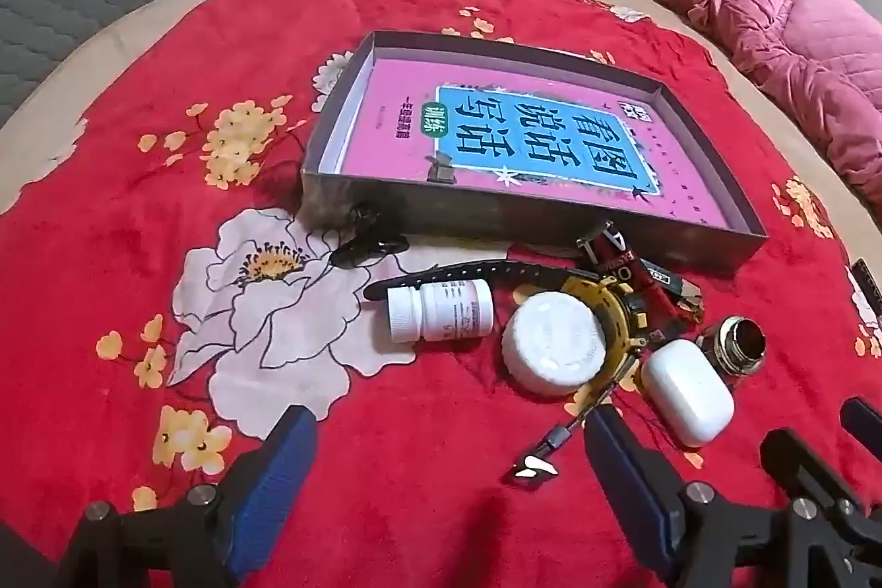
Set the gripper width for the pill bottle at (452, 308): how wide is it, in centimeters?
2.6 centimeters

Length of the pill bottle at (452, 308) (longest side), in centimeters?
4.6 centimeters

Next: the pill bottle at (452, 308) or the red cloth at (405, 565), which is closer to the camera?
the red cloth

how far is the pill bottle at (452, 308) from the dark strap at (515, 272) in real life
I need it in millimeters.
45 millimeters

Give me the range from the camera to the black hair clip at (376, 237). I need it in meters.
0.206 meters

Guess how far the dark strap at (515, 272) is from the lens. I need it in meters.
0.203 meters

